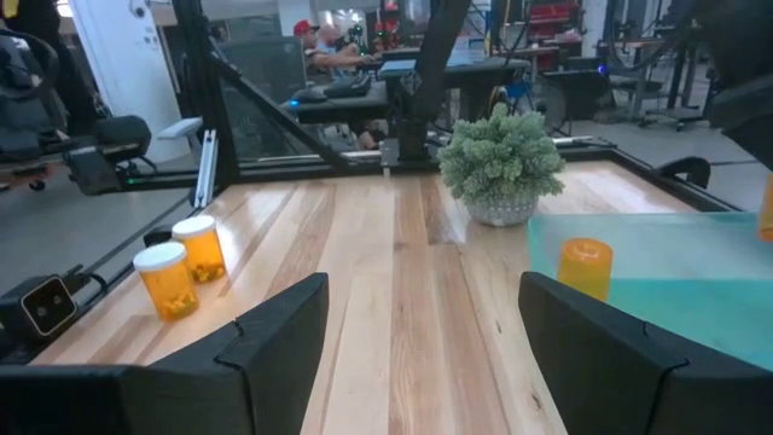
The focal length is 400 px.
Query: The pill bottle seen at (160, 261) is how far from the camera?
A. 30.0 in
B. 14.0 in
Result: B
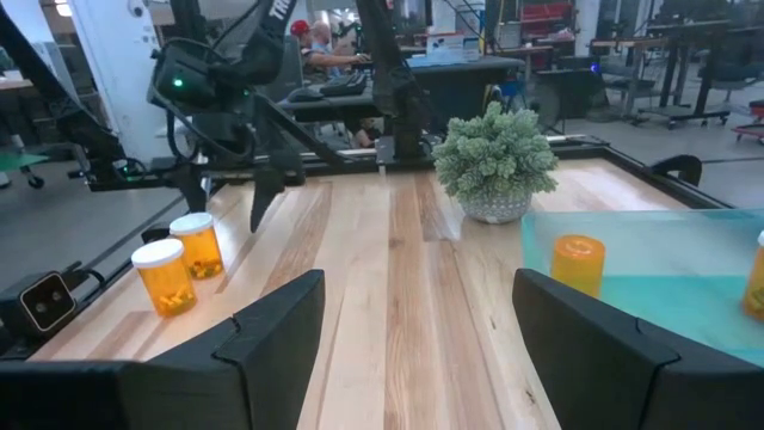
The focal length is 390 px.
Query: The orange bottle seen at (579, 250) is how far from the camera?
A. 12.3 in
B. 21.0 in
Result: A
